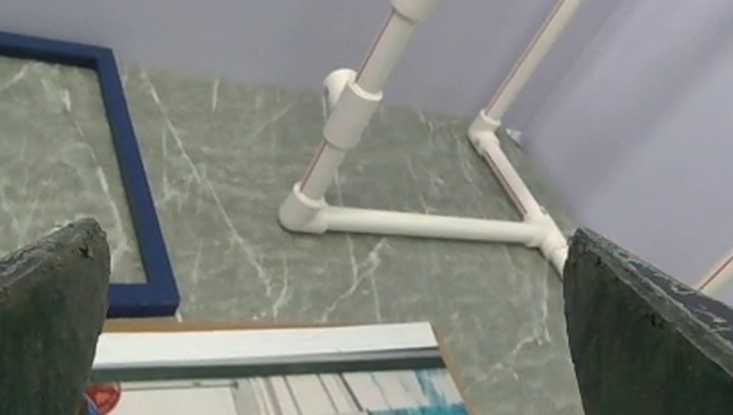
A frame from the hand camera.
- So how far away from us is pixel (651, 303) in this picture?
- Roughly 10.5 cm.
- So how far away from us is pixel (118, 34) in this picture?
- Roughly 82.2 cm.
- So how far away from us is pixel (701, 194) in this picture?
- Roughly 97.0 cm.
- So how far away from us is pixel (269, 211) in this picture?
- Roughly 79.0 cm.
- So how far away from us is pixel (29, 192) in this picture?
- Roughly 66.0 cm.
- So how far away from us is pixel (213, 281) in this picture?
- Roughly 69.2 cm.
